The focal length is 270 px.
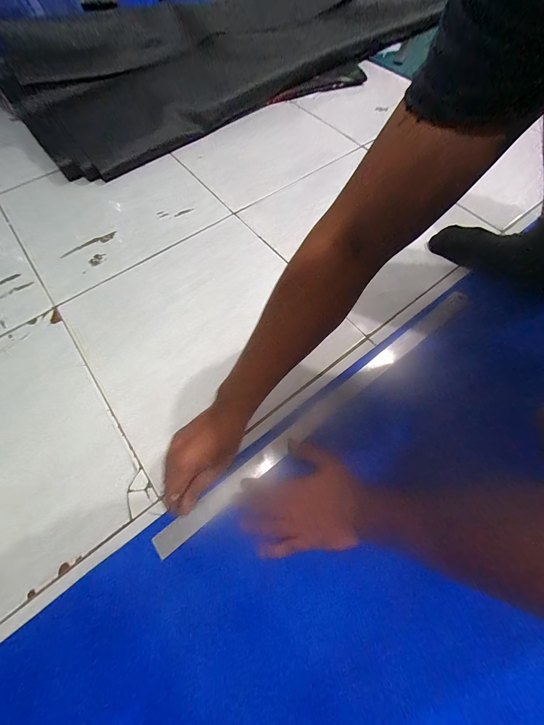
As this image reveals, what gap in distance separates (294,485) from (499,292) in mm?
484

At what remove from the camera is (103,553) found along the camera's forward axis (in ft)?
1.090

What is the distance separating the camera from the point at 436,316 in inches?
18.89

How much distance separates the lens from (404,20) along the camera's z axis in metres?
0.919

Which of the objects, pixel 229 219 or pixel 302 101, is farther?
pixel 302 101

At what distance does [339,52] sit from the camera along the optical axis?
0.841 m

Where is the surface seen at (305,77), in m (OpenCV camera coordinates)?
(0.098, -0.842, 0.791)

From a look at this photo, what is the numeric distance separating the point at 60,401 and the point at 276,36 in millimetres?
1037

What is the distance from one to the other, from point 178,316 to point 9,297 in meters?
0.309

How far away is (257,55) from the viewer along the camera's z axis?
0.715 meters

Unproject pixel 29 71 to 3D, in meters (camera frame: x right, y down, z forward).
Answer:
(-0.500, -0.600, 0.552)

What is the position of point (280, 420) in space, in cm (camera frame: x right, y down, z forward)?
(1.3, 8.7, 40.1)

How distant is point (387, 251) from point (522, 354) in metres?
0.295

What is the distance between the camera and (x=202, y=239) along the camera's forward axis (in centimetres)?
55.6

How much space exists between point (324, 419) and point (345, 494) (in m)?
0.107

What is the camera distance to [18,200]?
59.3 cm

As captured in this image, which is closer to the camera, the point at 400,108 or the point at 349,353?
the point at 400,108

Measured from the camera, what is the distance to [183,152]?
66.0 cm

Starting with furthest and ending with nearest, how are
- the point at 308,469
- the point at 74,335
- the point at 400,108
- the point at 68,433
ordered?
the point at 74,335 → the point at 68,433 → the point at 308,469 → the point at 400,108

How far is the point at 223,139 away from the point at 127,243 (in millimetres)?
437

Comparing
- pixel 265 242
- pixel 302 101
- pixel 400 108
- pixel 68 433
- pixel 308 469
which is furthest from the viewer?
pixel 302 101

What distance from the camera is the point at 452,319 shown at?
47.5cm

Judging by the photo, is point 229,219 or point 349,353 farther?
point 229,219
